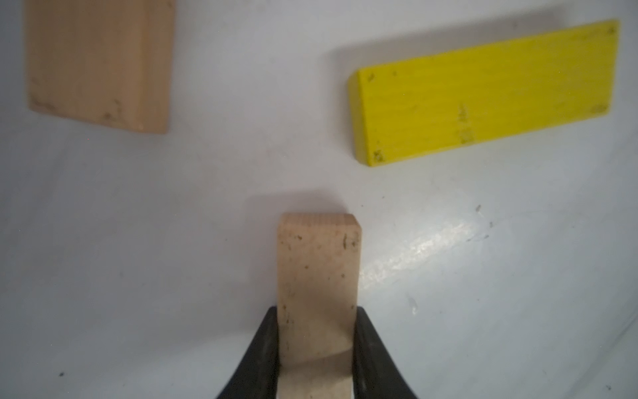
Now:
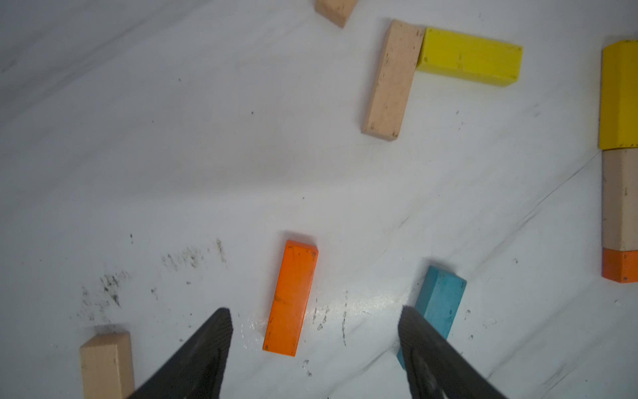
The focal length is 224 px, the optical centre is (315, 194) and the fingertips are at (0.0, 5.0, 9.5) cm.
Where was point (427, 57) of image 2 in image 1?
[378, 148]
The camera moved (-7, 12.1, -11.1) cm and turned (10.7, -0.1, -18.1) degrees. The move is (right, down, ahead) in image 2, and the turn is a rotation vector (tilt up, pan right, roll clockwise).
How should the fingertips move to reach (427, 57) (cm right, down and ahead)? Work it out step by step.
Same point in image 1: (378, 148)
Lens distortion: small
With the camera's turn undone = (378, 148) rotated by (-10.7, 0.1, 18.1) degrees = (382, 211)
Parallax in y = 211 − 57 = 154 px
Pixels from centre = 211 − 194 = 17 px
Depth = (focal length × move down − pixels from centre × move ahead) / parallax = (224 × 12.1 − 17 × (-11.1)) / 154 = (2710.4 − (-188.7)) / 154 = 2899.1 / 154 = 18.8 cm
Right of the camera ≈ 9.4 cm
Down from the camera ≈ -10.8 cm
Offset = (right, down, depth) − fingertips = (9.4, -10.8, 18.8) − (0.0, 5.0, 9.5) = (9.4, -15.8, 9.3) cm
Between the fingers? no
